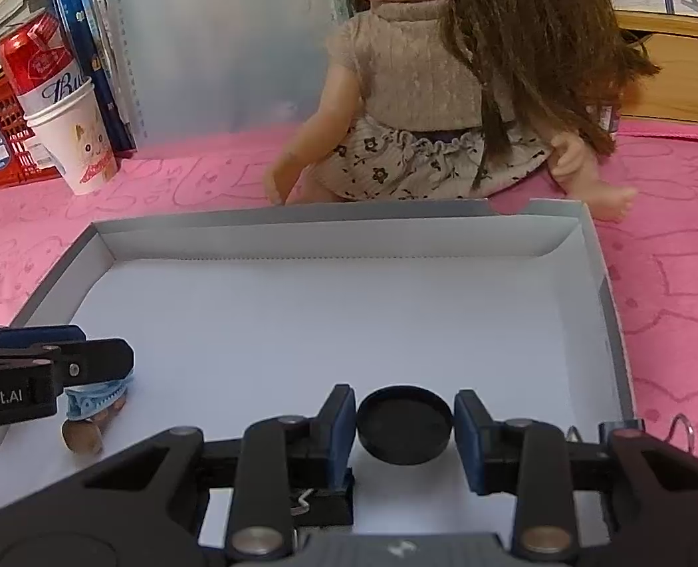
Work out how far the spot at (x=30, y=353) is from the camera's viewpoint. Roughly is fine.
16 centimetres.
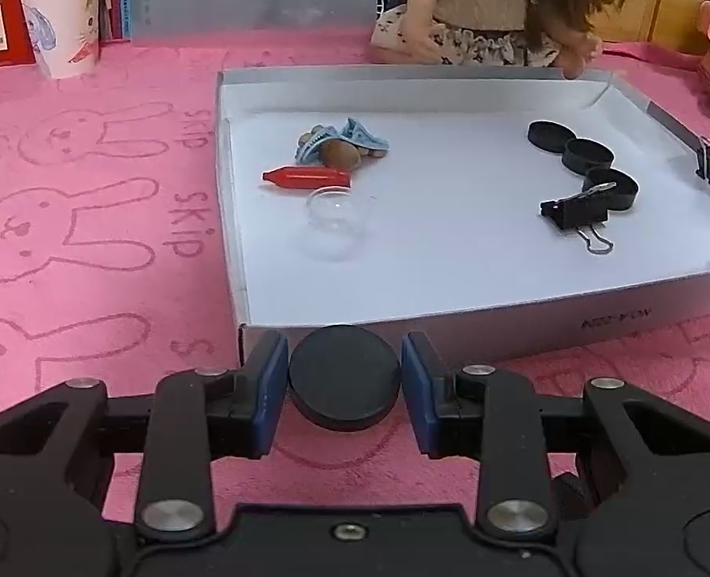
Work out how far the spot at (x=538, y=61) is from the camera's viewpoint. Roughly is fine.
45 centimetres.
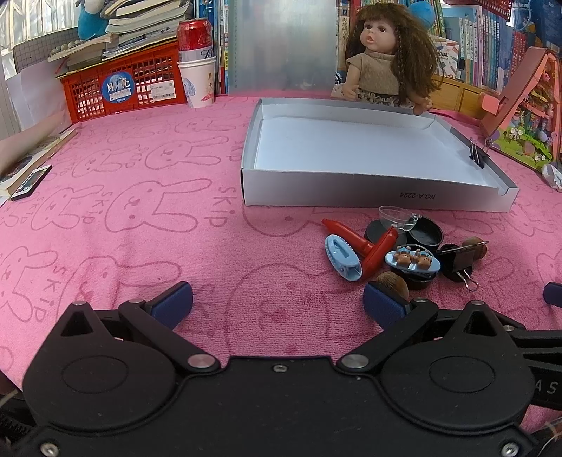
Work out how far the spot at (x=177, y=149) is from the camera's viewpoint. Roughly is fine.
31 centimetres.
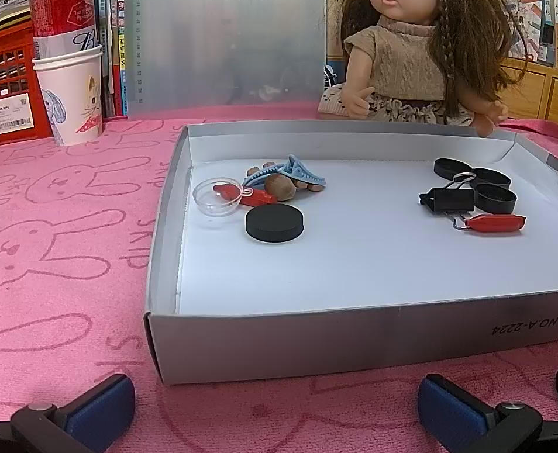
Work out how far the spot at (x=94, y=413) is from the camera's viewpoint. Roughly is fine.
11 centimetres.
